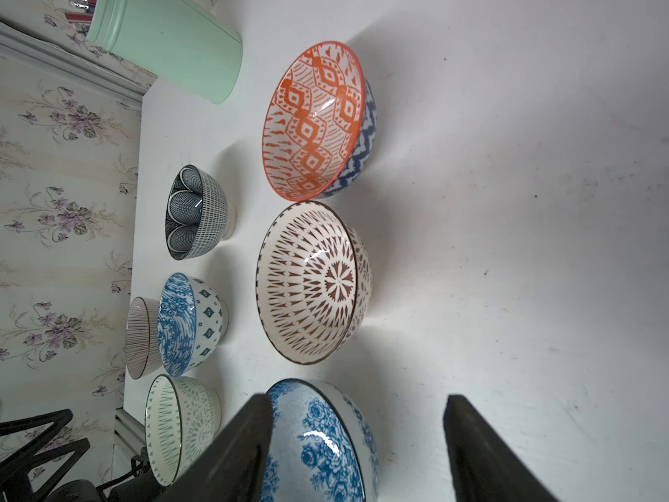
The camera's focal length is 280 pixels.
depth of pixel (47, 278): 63 centimeters.
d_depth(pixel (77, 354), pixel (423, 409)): 45 centimeters.
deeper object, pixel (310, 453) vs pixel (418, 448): Pixel (310, 453).
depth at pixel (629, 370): 13 centimeters.
